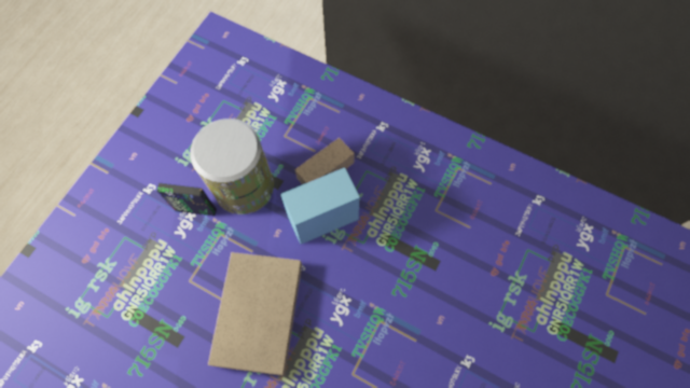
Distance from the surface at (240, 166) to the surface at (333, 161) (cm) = 13.1 cm
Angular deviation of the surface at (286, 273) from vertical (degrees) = 90 deg
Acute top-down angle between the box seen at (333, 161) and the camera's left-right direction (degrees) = 39 deg
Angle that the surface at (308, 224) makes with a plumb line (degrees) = 1 deg
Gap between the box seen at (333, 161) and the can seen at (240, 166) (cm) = 2.9 cm
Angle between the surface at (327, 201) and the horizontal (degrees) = 0 deg
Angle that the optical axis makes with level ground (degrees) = 69 deg
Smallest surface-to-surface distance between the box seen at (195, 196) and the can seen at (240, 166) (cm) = 0.5 cm
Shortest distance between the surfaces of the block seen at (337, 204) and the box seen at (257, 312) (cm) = 2.4 cm
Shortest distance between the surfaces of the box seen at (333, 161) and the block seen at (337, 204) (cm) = 1.4 cm
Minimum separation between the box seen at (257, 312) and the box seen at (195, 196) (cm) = 5.6 cm
